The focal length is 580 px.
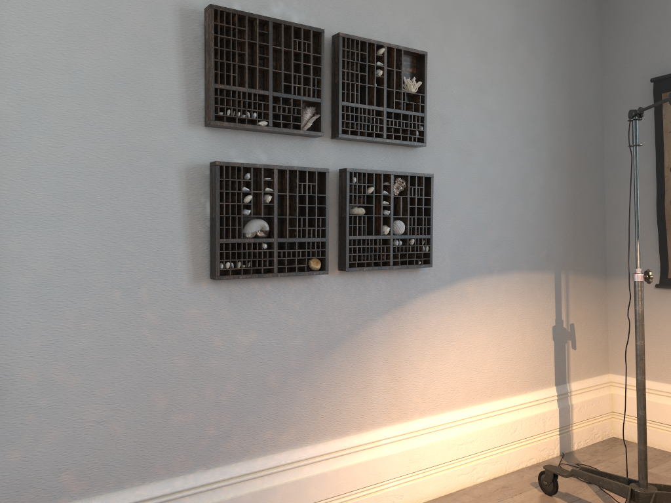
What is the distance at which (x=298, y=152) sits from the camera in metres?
2.28

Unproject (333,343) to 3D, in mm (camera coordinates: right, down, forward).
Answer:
(-9, 389, 2357)

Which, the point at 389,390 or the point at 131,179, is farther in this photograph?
the point at 389,390

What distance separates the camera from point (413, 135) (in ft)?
8.37

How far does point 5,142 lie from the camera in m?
1.73

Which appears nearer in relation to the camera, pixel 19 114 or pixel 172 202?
pixel 19 114

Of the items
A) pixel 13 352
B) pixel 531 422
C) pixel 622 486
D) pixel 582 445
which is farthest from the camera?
pixel 582 445

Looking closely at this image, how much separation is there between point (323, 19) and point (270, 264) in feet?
3.35

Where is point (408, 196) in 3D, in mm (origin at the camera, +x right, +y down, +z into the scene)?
(313, -218, 2491)

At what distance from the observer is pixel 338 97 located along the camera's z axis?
231 centimetres

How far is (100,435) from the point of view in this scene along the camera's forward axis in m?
1.86

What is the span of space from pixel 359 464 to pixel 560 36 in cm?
250

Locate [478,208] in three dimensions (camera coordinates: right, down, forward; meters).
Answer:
(0.70, -0.19, 2.83)

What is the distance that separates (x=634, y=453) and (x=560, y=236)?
1212 mm

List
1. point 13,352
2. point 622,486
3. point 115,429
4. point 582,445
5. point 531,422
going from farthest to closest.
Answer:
point 582,445, point 531,422, point 622,486, point 115,429, point 13,352

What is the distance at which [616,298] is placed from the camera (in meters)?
3.38

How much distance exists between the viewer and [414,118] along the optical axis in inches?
100

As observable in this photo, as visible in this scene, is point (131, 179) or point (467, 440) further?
point (467, 440)

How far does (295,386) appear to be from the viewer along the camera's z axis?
88.9 inches

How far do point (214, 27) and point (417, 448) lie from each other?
190 centimetres

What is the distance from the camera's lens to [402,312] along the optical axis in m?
2.56

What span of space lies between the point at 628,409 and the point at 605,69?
6.43 feet

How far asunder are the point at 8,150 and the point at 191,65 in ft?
2.18
